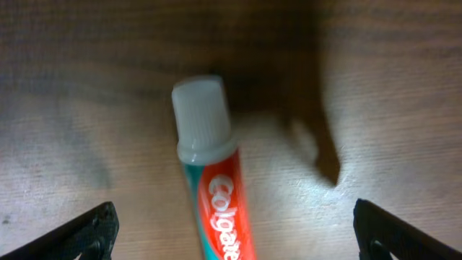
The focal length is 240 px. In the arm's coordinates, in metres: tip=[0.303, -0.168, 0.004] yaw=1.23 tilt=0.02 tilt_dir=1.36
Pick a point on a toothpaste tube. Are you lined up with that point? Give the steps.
Toothpaste tube: pixel (207, 144)
Going straight down, the gripper lands at: (228, 215)
Gap right in the image ≈ -0.007 m
Gap up in the image ≈ 0.035 m
Image right, in the arm's axes = (cos(yaw), sin(yaw)) = (cos(1.23), sin(1.23)) = (0.334, 0.942)
Image up, in the arm's axes = (-sin(yaw), cos(yaw)) = (-0.942, 0.334)
Move = gap right × image right + gap up × image up = -0.007 × (0.334, 0.942) + 0.035 × (-0.942, 0.334) = (-0.035, 0.005) m
New position = tip + move = (0.303, -0.168) + (-0.035, 0.005) = (0.268, -0.163) m
Distance to move = √((-0.035)² + 0.005²) = 0.035 m
Lined up (within 0.02 m)? 0.035 ≥ 0.02, so no
